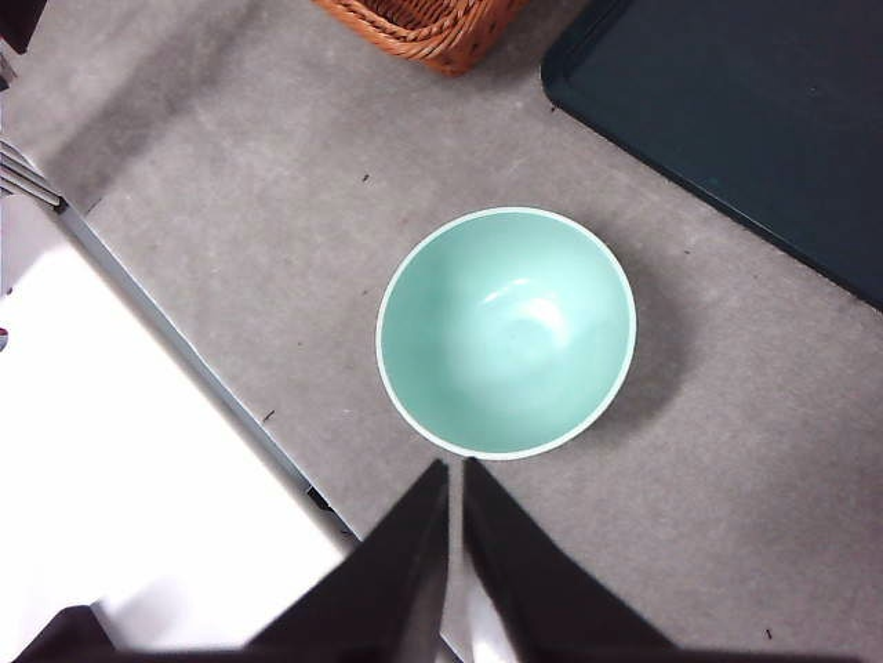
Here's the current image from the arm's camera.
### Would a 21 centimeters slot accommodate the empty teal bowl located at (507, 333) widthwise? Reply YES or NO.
YES

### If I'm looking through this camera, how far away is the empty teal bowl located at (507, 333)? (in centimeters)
33.6 centimeters

